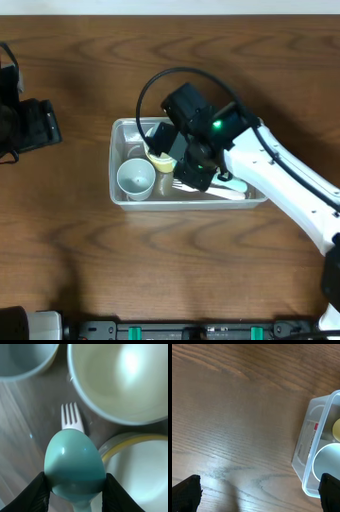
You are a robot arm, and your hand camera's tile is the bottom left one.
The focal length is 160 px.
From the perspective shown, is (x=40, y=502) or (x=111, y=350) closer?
(x=40, y=502)

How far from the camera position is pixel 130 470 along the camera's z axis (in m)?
0.215

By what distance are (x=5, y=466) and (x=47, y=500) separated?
0.488 ft

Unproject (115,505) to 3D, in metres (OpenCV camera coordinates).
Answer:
(0.013, 0.032, 0.065)

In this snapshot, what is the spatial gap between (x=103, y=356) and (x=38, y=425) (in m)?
0.114

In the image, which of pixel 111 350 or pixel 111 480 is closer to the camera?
pixel 111 480

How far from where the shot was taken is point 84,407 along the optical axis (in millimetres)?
197

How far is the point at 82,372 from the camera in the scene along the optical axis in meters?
0.182

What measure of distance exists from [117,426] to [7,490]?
6.95 inches

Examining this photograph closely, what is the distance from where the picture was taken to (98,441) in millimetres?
209

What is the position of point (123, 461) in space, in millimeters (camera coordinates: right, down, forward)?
(52, 45, 212)

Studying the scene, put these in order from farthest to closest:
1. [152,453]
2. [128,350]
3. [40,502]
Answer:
[152,453] > [128,350] > [40,502]

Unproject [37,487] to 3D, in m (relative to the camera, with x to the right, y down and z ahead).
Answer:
(-0.021, 0.027, 0.070)

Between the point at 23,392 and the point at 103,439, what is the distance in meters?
0.117

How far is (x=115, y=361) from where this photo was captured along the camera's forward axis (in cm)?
18.6

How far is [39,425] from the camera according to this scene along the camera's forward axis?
0.197 m

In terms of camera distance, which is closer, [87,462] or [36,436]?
[87,462]

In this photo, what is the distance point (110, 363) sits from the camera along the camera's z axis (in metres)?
0.187

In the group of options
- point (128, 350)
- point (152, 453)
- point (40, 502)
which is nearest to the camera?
point (40, 502)

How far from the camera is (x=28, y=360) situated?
177mm

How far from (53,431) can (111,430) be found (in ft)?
0.247

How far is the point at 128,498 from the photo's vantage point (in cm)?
6.5

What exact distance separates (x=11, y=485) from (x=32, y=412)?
0.110 meters
